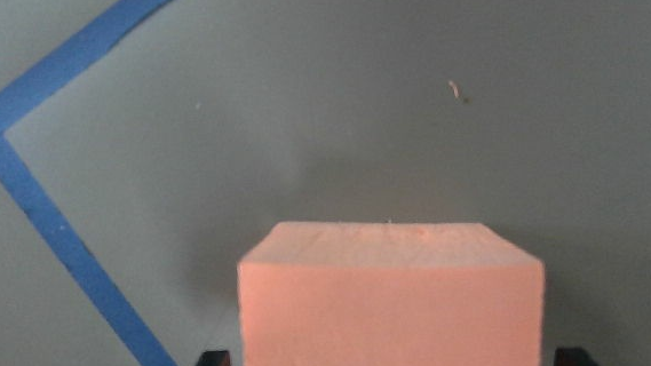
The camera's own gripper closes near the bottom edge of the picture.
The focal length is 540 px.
Up/down to aim the jaws at the orange block (camera frame): up
side shift to align with the orange block (cm; positive means left): 0.3
